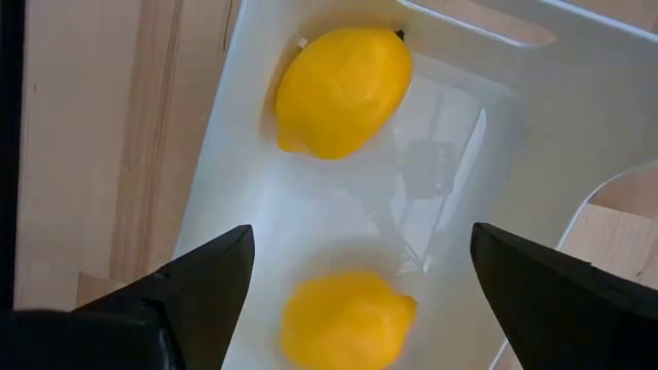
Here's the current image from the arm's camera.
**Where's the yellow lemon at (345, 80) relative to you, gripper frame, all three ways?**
3 mm left; 48 mm up; 40 mm forward

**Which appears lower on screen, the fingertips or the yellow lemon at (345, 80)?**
the fingertips

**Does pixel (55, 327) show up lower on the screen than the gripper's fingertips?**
yes

